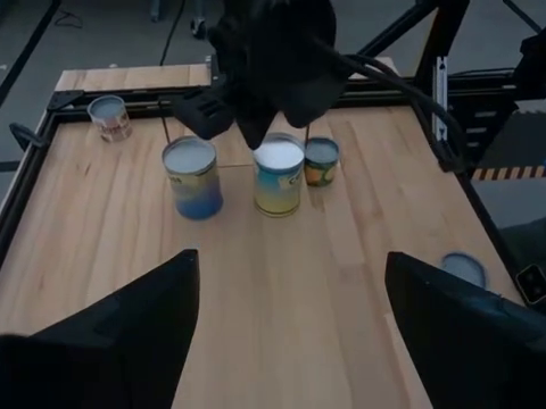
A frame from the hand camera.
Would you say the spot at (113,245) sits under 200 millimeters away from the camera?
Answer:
No.
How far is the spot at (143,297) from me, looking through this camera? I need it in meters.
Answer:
That's 0.073 meters.
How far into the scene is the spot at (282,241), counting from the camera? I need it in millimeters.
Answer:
Close to 511 millimeters.
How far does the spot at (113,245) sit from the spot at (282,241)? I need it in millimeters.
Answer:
That's roughly 254 millimeters.
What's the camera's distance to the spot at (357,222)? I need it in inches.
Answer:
It's roughly 22.8 inches from the lens.
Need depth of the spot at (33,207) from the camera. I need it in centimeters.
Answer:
Approximately 58.7 centimeters.
